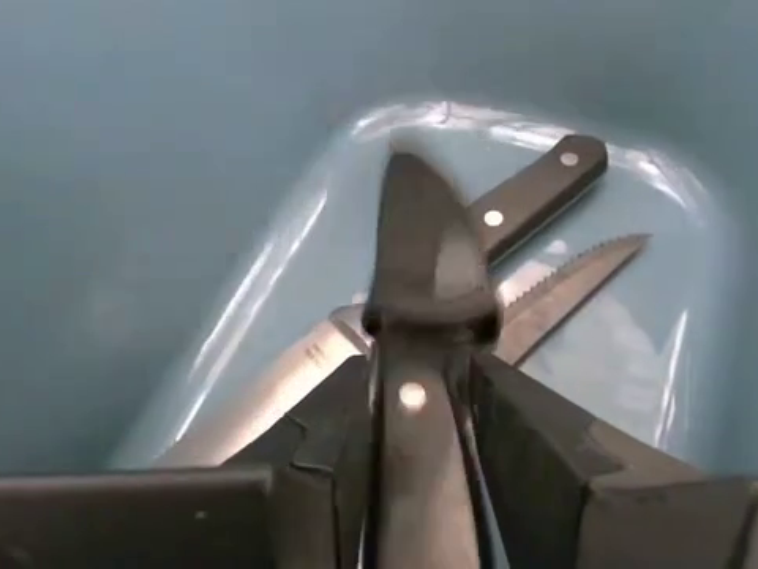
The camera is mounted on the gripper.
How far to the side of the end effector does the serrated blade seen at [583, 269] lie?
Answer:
right: 5.7 cm
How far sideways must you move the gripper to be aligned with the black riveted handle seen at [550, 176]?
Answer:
right: 4.7 cm
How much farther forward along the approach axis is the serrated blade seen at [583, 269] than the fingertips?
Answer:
~6.4 cm
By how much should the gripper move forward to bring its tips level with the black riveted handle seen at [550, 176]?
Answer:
~8.0 cm
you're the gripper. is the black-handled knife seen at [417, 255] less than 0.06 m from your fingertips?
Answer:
yes
